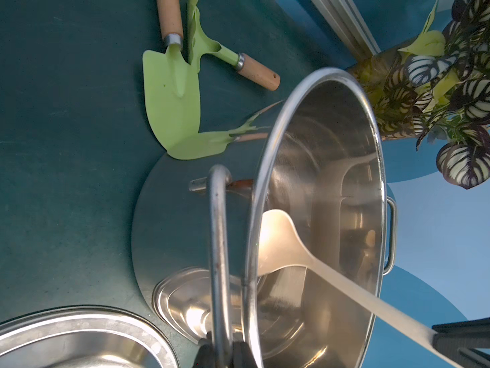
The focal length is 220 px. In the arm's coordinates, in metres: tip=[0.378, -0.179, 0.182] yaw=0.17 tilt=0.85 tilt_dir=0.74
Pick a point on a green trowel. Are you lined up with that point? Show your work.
Green trowel: at (171, 80)
Going straight down, the gripper lands at: (106, 258)
Gap right in the picture ≈ 0.067 m
Gap up in the picture ≈ 0.175 m
Picture right, in the arm's axes = (cos(yaw), sin(yaw)) = (cos(0.17), sin(0.17)) = (0.986, 0.169)
Picture up, in the arm's axes = (-sin(yaw), cos(yaw)) = (-0.169, 0.986)
Move = gap right × picture right + gap up × picture up = 0.067 × (0.986, 0.169) + 0.175 × (-0.169, 0.986) = (0.036, 0.184) m
Goal = tip + move = (0.378, -0.179) + (0.036, 0.184) = (0.414, 0.005) m
Distance to move = √(0.036² + 0.184²) = 0.187 m
Lined up (within 0.02 m)? 0.187 ≥ 0.02, so no
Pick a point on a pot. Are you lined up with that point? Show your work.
Pot: at (327, 196)
Going straight down, the gripper lands at: (106, 258)
Gap right in the picture ≈ 0.232 m
Gap up in the picture ≈ 0.056 m
Picture right, in the arm's axes = (cos(yaw), sin(yaw)) = (cos(0.17), sin(0.17)) = (0.986, 0.169)
Picture up, in the arm's axes = (-sin(yaw), cos(yaw)) = (-0.169, 0.986)
Move = gap right × picture right + gap up × picture up = 0.232 × (0.986, 0.169) + 0.056 × (-0.169, 0.986) = (0.219, 0.094) m
Goal = tip + move = (0.378, -0.179) + (0.219, 0.094) = (0.597, -0.085) m
Distance to move = √(0.219² + 0.094²) = 0.238 m
Lined up (within 0.02 m)? 0.238 ≥ 0.02, so no
